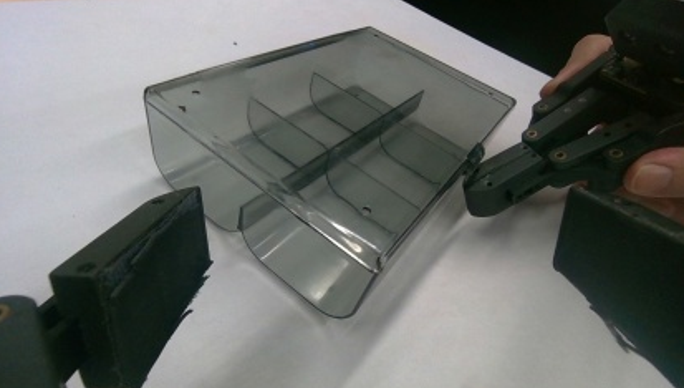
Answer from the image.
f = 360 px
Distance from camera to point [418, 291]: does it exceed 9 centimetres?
Yes
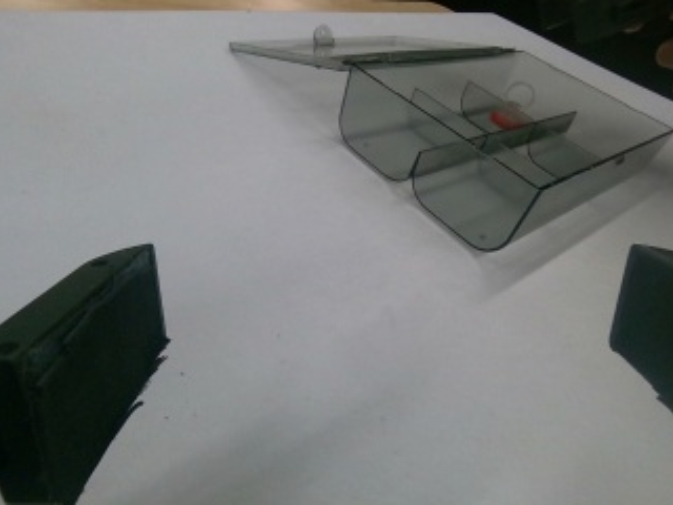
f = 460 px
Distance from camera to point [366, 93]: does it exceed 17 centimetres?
Yes
